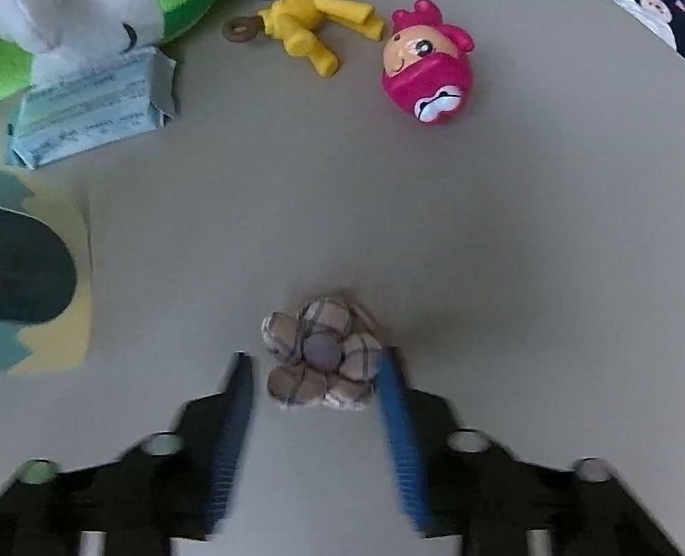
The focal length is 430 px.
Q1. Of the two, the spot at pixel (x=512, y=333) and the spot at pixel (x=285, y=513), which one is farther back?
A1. The spot at pixel (x=512, y=333)

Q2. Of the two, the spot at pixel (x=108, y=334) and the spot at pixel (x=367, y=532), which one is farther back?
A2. The spot at pixel (x=108, y=334)

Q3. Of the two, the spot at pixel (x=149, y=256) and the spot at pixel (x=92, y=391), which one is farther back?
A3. The spot at pixel (x=149, y=256)

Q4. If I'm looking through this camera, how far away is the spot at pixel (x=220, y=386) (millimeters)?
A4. 138 millimeters

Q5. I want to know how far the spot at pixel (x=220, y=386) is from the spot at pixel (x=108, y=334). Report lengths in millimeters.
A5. 49 millimeters

